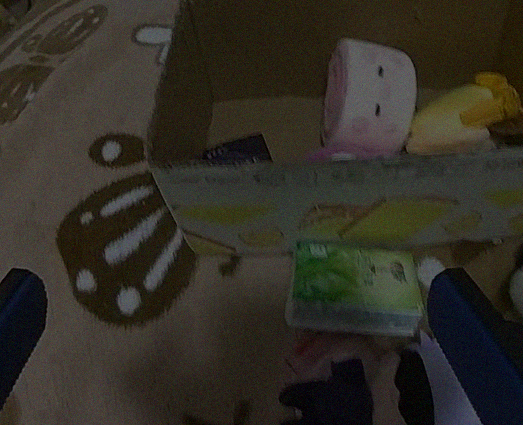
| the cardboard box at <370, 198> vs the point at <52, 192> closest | the cardboard box at <370, 198> |
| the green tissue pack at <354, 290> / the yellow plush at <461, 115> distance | 12.7 cm |
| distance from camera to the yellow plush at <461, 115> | 27.1 cm |
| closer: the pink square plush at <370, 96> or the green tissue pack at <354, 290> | the green tissue pack |
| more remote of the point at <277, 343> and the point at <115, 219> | the point at <115, 219> |
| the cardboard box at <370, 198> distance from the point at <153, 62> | 27.5 cm |
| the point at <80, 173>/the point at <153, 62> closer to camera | the point at <80, 173> |
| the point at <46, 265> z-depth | 32.3 cm |
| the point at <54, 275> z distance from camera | 31.8 cm |
